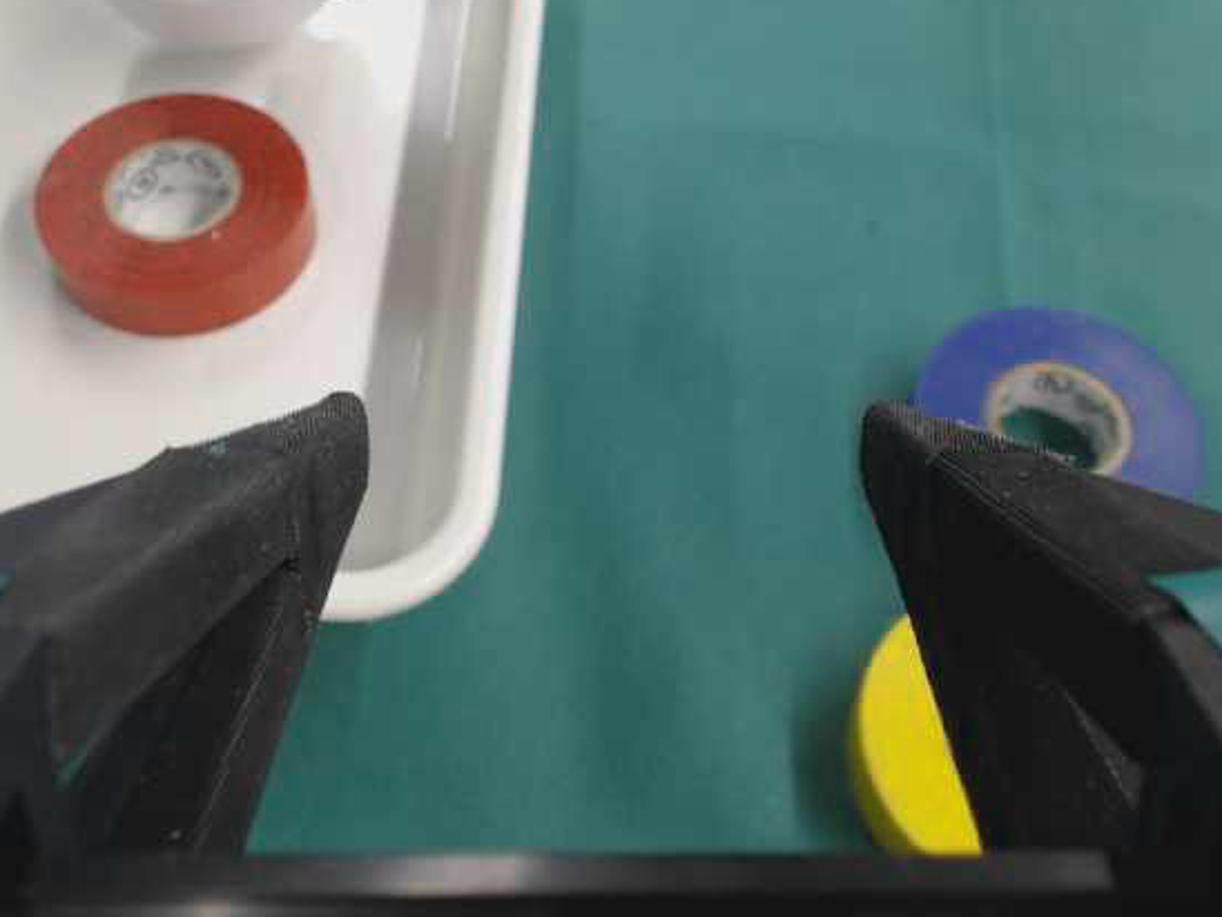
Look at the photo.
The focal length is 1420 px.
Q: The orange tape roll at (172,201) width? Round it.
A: About 7 cm
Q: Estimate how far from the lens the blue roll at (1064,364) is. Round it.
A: About 38 cm
